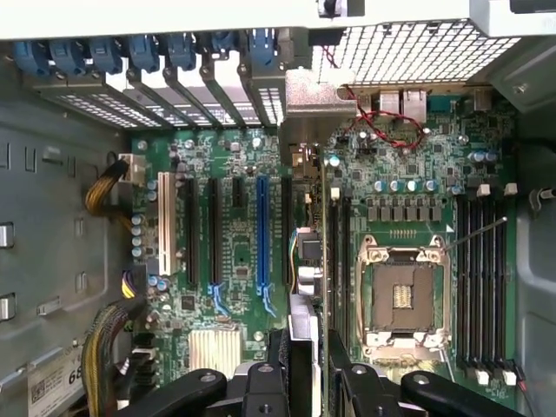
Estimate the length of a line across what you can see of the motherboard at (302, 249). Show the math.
Real size ≈ 31.7 cm
Edges: (133, 248), (513, 251)
Size in the image = √((513 - 133)² + (251 - 248)²) = 380 px
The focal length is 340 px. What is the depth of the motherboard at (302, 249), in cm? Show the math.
Depth = focal length · real size / size in the image = 340 · 31.7 / 380 = 28.4 cm
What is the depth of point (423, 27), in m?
0.17
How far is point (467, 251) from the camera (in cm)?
27.9
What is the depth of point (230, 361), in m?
0.29
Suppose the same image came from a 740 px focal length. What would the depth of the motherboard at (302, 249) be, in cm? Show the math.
Depth = focal length · real size / size in the image = 740 · 31.7 / 380 = 61.7 cm
